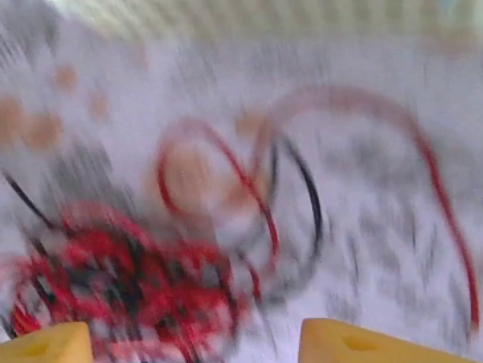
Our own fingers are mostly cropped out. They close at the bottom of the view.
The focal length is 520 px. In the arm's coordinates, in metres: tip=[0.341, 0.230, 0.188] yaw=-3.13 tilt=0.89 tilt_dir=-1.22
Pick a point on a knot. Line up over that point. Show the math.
Knot: at (132, 282)
Going straight down, the gripper lands at: (331, 350)
Offset right in the picture ≈ -0.096 m
Offset up in the picture ≈ 0.035 m
Picture right, in the arm's axes = (cos(yaw), sin(yaw)) = (cos(-3.13), sin(-3.13)) = (-1.000, -0.012)
Picture up, in the arm's axes = (-sin(yaw), cos(yaw)) = (0.012, -1.000)
Move = offset right × picture right + offset up × picture up = -0.096 × (-1.000, -0.012) + 0.035 × (0.012, -1.000) = (0.096, -0.034) m
Goal = tip + move = (0.341, 0.230) + (0.096, -0.034) = (0.437, 0.196) m
Length of the move = √(0.096² + (-0.034)²) = 0.102 m
Lined up before moving (within 0.02 m)? 0.102 ≥ 0.02, so no
